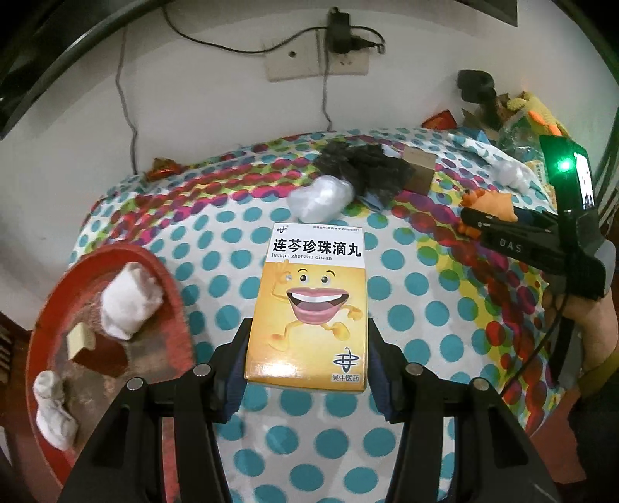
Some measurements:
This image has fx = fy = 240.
How wide is the yellow box near x=308, y=336, for grasping purposes?
=> approximately 4.9 cm
Estimate depth: the tan box near x=422, y=161.
=> approximately 25.0 cm
Which of the worn red round tray near x=164, y=339 and the yellow box near x=308, y=336 is at the front, depth-wise?
=> the yellow box
